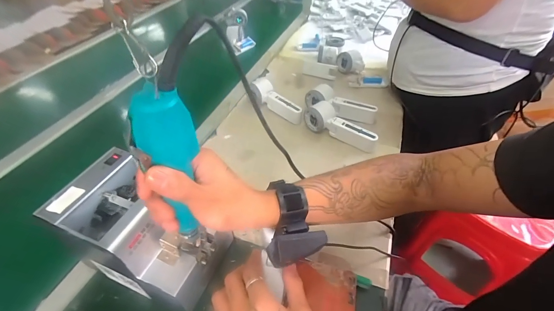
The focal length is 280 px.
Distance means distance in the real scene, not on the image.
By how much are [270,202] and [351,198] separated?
0.340 feet

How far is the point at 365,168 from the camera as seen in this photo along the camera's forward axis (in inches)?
14.03

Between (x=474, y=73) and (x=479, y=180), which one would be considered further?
(x=474, y=73)

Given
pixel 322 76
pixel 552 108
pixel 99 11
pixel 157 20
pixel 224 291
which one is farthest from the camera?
pixel 157 20

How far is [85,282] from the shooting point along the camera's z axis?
0.391 meters

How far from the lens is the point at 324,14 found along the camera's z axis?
1.097 meters

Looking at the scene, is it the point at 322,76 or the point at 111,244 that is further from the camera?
the point at 322,76

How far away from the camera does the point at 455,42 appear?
0.534 m

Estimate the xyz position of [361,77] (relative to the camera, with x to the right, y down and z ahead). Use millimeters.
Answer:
(234, -217, 762)

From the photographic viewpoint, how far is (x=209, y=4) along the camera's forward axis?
165.9cm

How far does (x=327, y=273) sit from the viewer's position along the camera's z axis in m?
0.363

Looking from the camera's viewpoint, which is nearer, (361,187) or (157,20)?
(361,187)

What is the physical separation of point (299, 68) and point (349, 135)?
1.113ft

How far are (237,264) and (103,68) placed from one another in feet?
4.020

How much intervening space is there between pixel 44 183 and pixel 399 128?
0.752 metres

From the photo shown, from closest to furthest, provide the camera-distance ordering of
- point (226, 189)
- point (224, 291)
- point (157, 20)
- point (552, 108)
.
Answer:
point (226, 189) → point (224, 291) → point (552, 108) → point (157, 20)

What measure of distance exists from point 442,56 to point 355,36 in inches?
18.37

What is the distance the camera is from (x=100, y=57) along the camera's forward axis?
122.2cm

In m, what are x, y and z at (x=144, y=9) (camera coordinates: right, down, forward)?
(-0.673, -0.745, 1.398)

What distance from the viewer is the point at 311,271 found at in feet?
1.196

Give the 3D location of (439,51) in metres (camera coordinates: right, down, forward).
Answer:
(0.328, -0.210, 0.555)

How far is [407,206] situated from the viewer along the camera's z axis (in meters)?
0.363
